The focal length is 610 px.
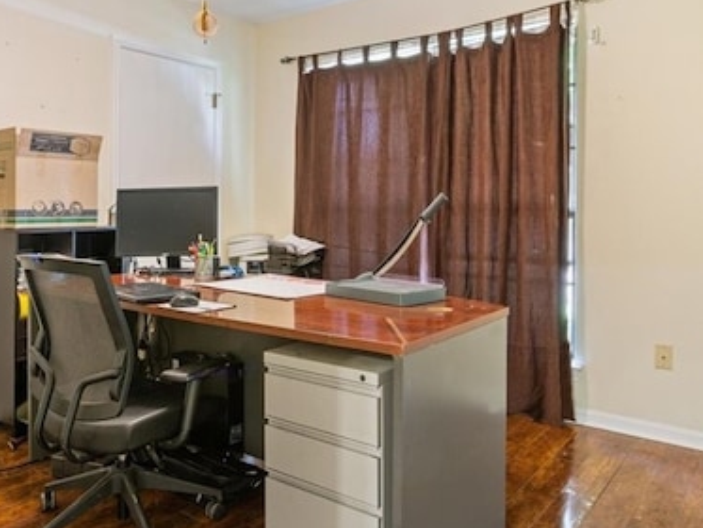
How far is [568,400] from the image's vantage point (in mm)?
3253

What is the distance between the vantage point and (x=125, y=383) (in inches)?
72.0

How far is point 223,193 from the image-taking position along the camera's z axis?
4.38m

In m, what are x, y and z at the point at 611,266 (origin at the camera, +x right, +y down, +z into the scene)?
(1.29, 0.00, 3.17)

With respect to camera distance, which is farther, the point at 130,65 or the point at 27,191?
the point at 130,65

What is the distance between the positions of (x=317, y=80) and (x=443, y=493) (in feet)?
9.97

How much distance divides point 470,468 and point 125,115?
2886 millimetres

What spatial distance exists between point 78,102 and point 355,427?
107 inches

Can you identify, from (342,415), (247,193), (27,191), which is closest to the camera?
(342,415)

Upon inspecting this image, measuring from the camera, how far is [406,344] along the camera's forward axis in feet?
5.00

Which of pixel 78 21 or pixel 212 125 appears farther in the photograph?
pixel 212 125

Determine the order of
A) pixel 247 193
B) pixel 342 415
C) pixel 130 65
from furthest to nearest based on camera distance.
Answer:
pixel 247 193, pixel 130 65, pixel 342 415

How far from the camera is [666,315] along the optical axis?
305 cm

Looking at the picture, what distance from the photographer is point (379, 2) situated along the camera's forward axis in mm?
3842

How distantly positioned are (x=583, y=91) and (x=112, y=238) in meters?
2.63

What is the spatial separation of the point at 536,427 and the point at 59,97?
10.2 feet

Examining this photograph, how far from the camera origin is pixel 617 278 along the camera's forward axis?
10.4 ft

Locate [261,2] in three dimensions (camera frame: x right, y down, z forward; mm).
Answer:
(-620, -1787, 4006)

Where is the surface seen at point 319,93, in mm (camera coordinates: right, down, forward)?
(-222, -1170, 4083)

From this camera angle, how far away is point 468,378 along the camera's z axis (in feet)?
6.10

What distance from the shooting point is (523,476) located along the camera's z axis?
8.73 feet

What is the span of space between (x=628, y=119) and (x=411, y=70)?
124 centimetres

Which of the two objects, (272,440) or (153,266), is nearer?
(272,440)
